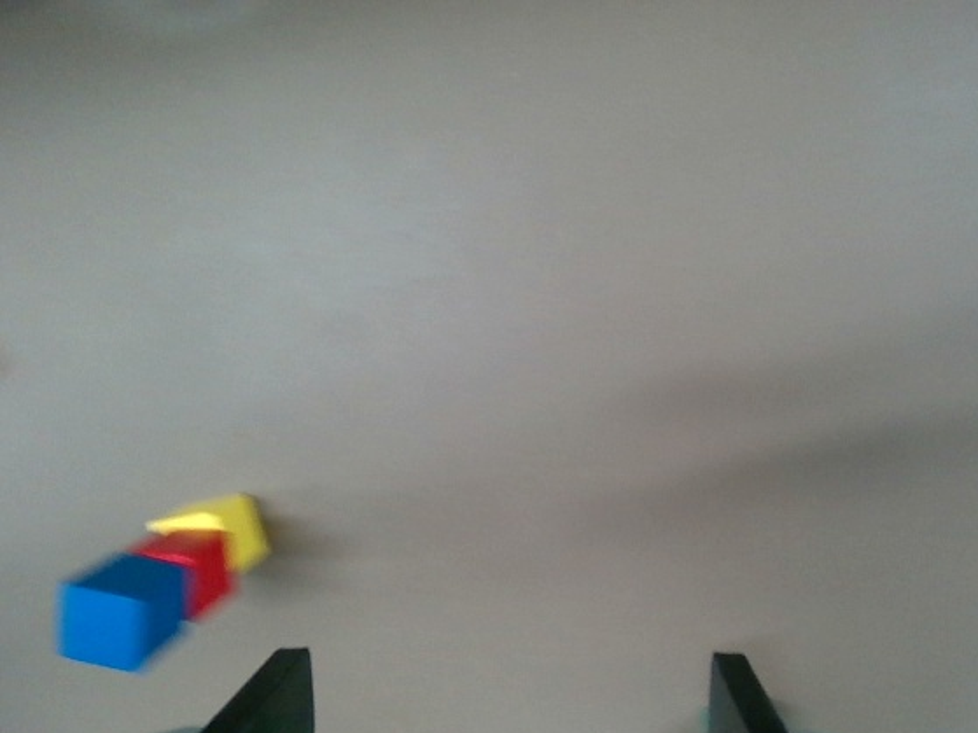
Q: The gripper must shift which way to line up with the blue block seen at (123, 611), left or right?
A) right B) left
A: B) left
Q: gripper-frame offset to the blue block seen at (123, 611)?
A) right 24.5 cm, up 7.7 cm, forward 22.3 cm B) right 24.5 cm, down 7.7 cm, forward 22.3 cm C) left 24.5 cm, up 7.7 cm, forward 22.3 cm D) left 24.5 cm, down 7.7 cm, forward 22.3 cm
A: D) left 24.5 cm, down 7.7 cm, forward 22.3 cm
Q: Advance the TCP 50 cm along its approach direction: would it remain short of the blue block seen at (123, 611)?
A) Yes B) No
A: B) No
